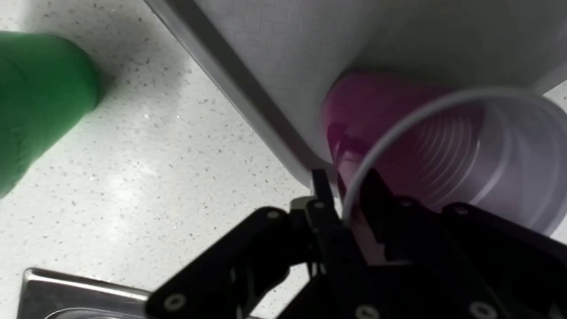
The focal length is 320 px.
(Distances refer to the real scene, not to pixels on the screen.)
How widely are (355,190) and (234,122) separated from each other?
0.119m

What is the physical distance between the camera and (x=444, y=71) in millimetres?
215

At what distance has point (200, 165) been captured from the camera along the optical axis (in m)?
0.241

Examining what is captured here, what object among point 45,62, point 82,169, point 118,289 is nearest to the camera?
point 45,62

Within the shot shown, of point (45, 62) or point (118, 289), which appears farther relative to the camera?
point (118, 289)

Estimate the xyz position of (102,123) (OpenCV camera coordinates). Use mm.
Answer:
(-126, -25, 225)

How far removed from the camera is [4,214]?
254mm

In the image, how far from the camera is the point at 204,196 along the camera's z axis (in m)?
0.253

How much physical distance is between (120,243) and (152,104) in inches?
4.93

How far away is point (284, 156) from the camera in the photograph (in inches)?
9.01

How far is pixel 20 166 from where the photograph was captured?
0.135 meters

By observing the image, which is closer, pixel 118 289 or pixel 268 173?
pixel 268 173

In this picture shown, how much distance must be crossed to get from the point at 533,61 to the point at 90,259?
1.201 ft

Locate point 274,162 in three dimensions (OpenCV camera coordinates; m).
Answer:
(-0.008, 0.002, 0.243)

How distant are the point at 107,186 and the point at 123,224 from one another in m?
0.036

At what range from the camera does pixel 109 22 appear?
198mm

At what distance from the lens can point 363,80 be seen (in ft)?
0.617
